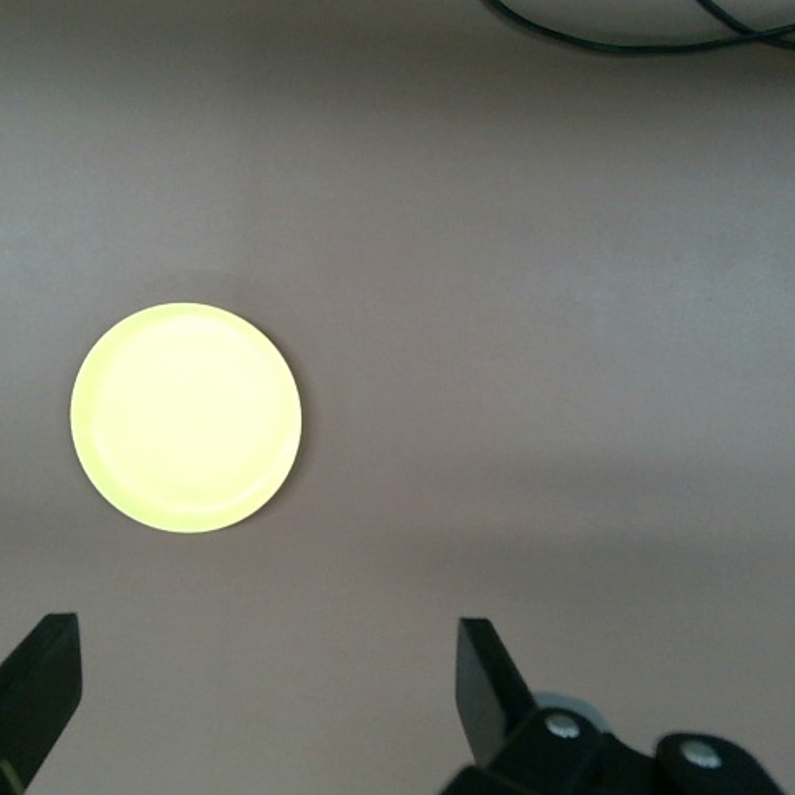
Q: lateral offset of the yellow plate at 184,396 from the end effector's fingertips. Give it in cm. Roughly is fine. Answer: 10 cm to the left to line up with the yellow plate at 184,396.
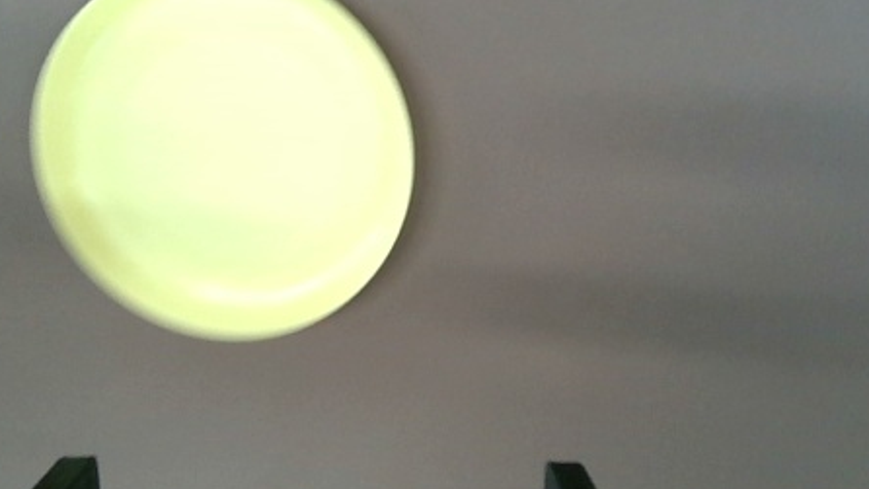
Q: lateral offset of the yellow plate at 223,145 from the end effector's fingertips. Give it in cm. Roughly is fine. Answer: 6 cm to the left to line up with the yellow plate at 223,145.
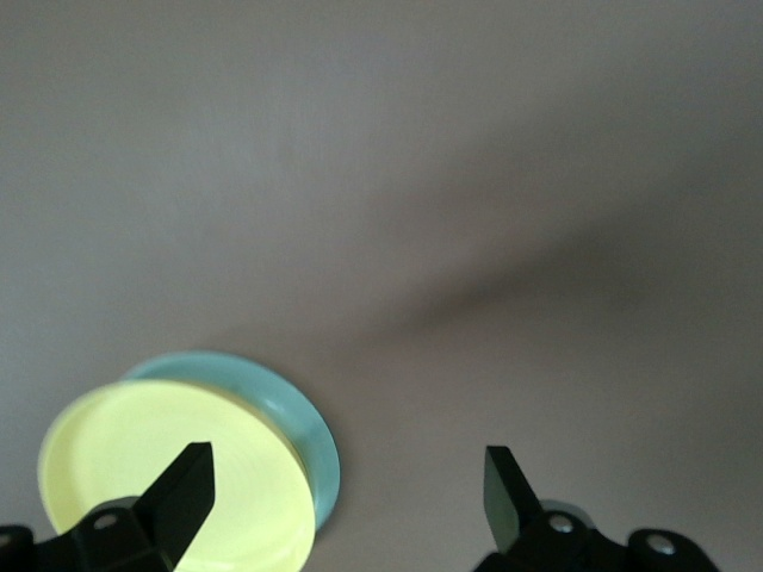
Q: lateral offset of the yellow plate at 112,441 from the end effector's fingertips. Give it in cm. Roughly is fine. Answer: 18 cm to the left to line up with the yellow plate at 112,441.
